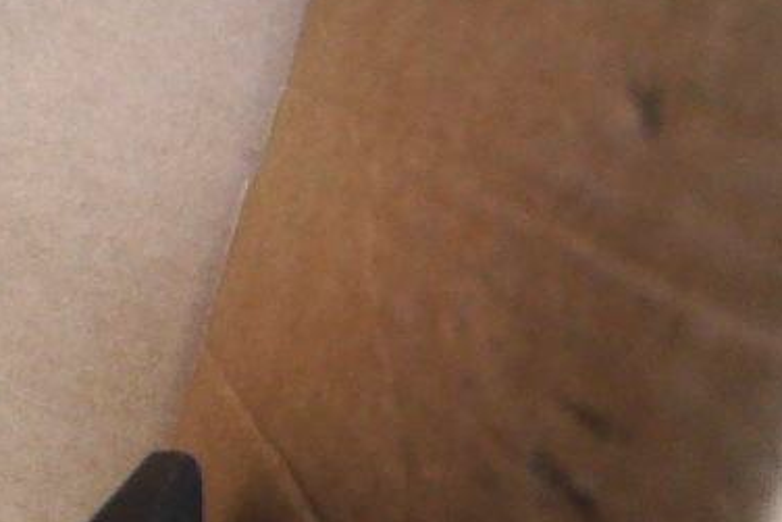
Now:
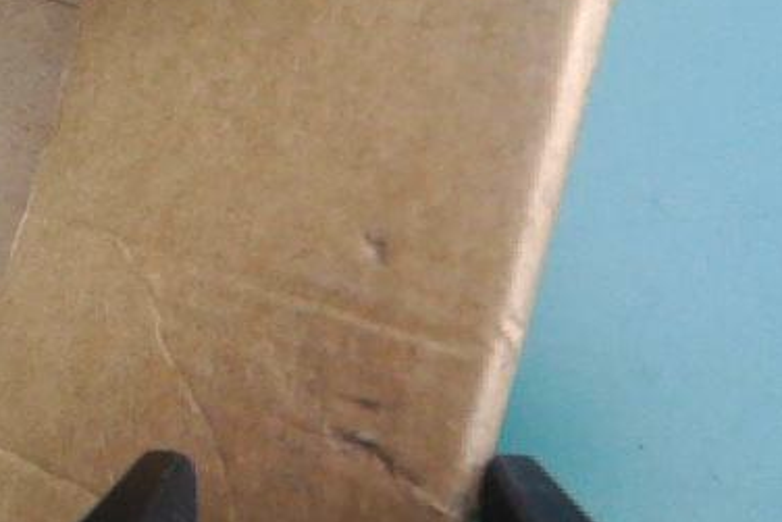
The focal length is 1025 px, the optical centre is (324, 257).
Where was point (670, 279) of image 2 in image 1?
out of view
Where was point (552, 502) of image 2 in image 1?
on the gripper
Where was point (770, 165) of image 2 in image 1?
out of view
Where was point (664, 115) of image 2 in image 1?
out of view
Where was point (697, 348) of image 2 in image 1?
out of view
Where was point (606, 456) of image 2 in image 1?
out of view
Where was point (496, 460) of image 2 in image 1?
on the gripper
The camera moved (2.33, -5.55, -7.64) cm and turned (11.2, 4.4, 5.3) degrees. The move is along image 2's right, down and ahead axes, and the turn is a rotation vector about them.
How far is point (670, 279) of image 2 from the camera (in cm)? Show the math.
In image 1: out of view, so can't triangulate
Depth ≈ 21.8 cm
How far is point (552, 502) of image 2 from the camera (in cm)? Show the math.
In image 1: it moves with the camera, so can't triangulate
Depth ≈ 10.5 cm
